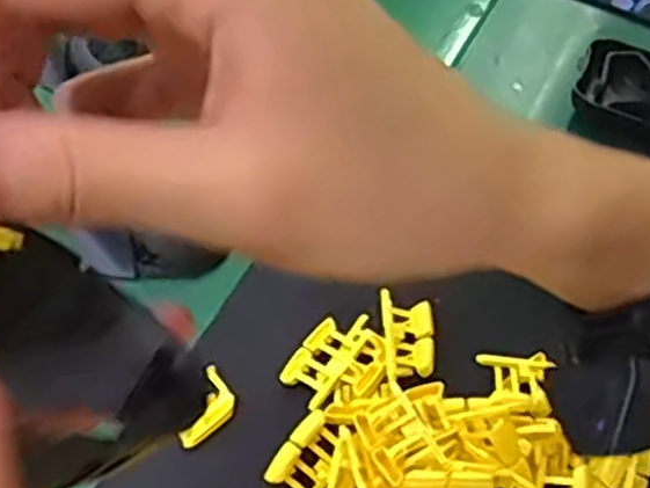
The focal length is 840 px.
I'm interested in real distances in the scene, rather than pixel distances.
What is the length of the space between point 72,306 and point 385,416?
7.48 inches

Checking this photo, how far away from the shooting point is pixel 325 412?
0.388 meters

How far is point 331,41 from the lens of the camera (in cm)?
16.6

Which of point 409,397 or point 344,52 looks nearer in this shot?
point 344,52

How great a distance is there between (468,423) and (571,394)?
120 millimetres

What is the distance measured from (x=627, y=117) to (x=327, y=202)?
325mm

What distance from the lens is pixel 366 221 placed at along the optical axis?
17.6 centimetres

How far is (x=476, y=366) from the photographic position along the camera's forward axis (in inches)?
15.20

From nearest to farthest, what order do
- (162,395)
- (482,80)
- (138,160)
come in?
(138,160) → (162,395) → (482,80)

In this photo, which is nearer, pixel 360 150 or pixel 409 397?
pixel 360 150

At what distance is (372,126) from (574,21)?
399 mm

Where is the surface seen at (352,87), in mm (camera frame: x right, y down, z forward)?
(6, -31, 169)

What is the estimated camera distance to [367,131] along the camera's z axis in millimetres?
171

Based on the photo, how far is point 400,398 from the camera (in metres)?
0.369

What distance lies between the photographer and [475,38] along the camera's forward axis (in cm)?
51.4

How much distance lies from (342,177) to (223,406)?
24.5 cm

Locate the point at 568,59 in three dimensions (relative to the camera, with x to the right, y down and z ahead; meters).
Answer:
(0.148, -0.113, 0.495)

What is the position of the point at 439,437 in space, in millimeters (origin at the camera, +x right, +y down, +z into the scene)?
(51, 85, 368)

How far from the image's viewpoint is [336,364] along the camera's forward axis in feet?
1.293

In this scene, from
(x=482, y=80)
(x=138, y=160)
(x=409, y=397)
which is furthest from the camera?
(x=482, y=80)

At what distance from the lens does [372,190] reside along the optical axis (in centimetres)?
17.4

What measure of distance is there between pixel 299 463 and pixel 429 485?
68 mm

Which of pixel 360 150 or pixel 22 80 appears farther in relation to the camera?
pixel 22 80
